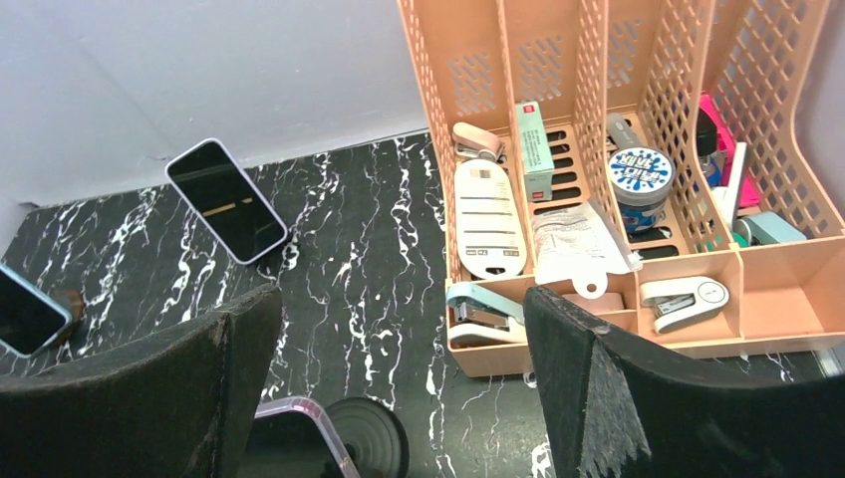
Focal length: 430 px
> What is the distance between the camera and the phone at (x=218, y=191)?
Its depth is about 0.524 m.
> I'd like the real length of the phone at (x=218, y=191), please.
I'd say 0.151 m.
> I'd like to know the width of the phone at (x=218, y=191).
About 0.076 m.
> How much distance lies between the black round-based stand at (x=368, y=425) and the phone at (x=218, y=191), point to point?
0.327 m or so.
